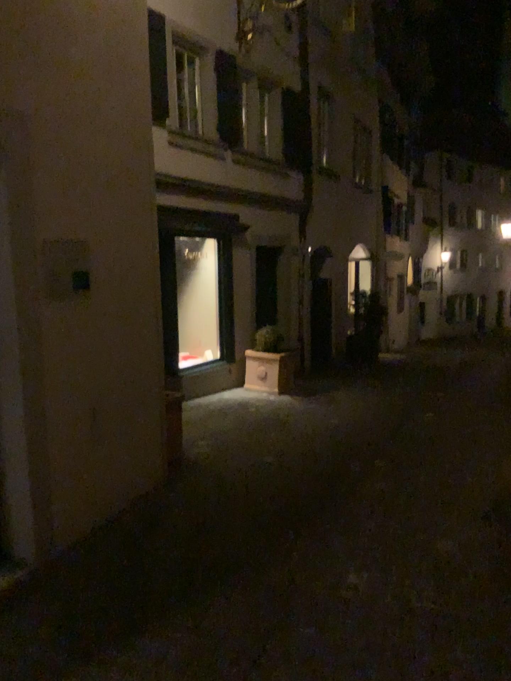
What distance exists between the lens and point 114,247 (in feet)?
11.7

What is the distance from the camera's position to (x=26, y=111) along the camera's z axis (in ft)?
9.22

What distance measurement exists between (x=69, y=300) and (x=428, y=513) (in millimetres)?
2721

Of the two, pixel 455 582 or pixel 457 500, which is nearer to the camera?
pixel 455 582

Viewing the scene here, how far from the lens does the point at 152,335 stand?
4039 millimetres

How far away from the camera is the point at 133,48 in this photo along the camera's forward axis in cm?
376

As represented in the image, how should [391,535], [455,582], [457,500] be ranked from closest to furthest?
1. [455,582]
2. [391,535]
3. [457,500]

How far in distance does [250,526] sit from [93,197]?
2.27 m

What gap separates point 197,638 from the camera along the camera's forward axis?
2.52 m

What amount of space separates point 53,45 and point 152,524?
283 centimetres

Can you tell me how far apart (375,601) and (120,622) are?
4.04 ft

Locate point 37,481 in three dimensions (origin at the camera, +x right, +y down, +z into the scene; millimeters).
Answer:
(-1114, 762, 2922)

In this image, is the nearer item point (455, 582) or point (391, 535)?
point (455, 582)

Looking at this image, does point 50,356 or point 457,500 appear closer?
point 50,356

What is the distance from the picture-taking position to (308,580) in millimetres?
3035

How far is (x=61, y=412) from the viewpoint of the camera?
3.11 meters

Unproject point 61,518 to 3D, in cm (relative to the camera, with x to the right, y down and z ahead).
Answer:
(-107, 103, 315)

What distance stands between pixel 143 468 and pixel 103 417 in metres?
0.69

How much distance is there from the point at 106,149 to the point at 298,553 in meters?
2.69

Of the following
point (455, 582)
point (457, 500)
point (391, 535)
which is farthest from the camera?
point (457, 500)

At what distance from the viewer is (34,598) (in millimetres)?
2783

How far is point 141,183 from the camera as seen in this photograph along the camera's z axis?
3.89 metres

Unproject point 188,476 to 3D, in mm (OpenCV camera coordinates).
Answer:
(-532, 1164, 4629)
